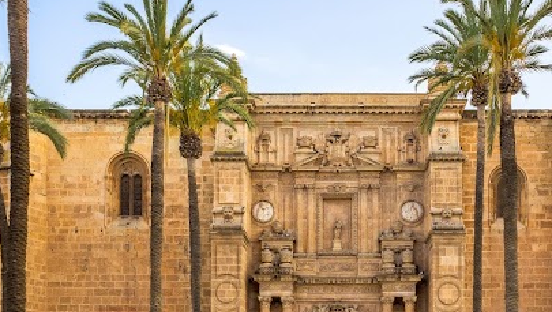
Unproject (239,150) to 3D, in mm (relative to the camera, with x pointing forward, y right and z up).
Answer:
(34318, -1101, 159)

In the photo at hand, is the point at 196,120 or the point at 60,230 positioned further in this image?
the point at 60,230

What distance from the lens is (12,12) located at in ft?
54.9

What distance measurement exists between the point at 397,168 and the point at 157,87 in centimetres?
1291

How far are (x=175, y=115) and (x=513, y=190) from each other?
8267 millimetres

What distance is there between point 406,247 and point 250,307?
5268mm

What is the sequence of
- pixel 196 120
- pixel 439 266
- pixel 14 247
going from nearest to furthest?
pixel 14 247 → pixel 196 120 → pixel 439 266

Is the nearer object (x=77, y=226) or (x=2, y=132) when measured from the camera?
(x=2, y=132)

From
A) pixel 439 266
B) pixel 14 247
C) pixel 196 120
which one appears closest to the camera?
pixel 14 247

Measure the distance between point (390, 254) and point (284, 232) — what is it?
3460 mm

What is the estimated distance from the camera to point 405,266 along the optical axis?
3457 cm

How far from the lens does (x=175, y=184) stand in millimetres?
35910

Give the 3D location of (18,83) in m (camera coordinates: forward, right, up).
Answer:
(16.47, -3.65, 1.02)

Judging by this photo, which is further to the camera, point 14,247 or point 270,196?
point 270,196

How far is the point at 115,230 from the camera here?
3586 centimetres

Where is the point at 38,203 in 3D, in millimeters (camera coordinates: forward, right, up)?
(35484, -7287, -1490)

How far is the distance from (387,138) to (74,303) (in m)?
11.1

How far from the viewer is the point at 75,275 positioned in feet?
117

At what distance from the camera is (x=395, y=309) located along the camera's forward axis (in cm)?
3494

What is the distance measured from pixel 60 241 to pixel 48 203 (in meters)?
1.27

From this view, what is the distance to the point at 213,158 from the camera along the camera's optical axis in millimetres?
34254

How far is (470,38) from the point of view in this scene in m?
24.9

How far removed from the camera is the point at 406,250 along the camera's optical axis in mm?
34804
